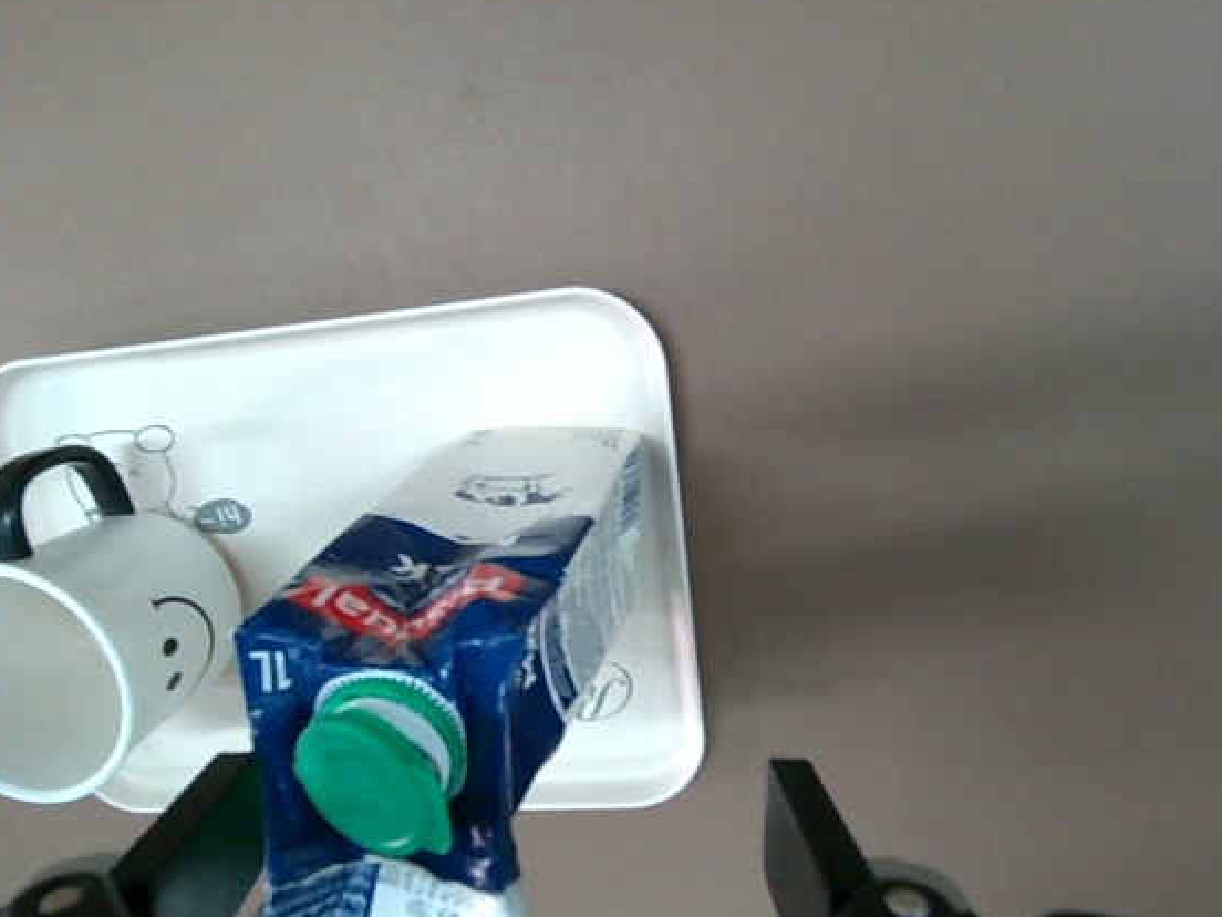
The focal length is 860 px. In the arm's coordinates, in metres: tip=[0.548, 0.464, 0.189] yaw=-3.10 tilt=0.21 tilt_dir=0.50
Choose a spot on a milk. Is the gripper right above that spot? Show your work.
Milk: pixel (448, 674)
Spot straight below the gripper: (545, 728)
Gap right in the picture ≈ -0.014 m
Gap up in the picture ≈ 0.019 m
Picture right, in the arm's axes = (cos(yaw), sin(yaw)) = (cos(-3.10), sin(-3.10)) = (-0.999, -0.042)
Picture up, in the arm's axes = (-sin(yaw), cos(yaw)) = (0.042, -0.999)
Move = gap right × picture right + gap up × picture up = -0.014 × (-0.999, -0.042) + 0.019 × (0.042, -0.999) = (0.015, -0.018) m
Target = tip + move = (0.548, 0.464) + (0.015, -0.018) = (0.563, 0.446) m
Length of the move = √(0.015² + (-0.018)²) = 0.023 m
Lined up (within 0.02 m)? 0.023 ≥ 0.02, so no
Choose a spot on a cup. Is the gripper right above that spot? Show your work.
Cup: pixel (56, 670)
Spot straight below the gripper: (545, 728)
Gap right in the picture ≈ -0.233 m
Gap up in the picture ≈ -0.058 m (measured in the arm's xy plane; from this camera angle, the point appears above the landing spot)
Picture right, in the arm's axes = (cos(yaw), sin(yaw)) = (cos(-3.10), sin(-3.10)) = (-0.999, -0.042)
Picture up, in the arm's axes = (-sin(yaw), cos(yaw)) = (0.042, -0.999)
Move = gap right × picture right + gap up × picture up = -0.233 × (-0.999, -0.042) + (-0.058) × (0.042, -0.999) = (0.230, 0.068) m
Target = tip + move = (0.548, 0.464) + (0.230, 0.068) = (0.778, 0.532) m
Length of the move = √(0.230² + 0.068²) = 0.240 m
Lined up (within 0.02 m)? 0.240 ≥ 0.02, so no
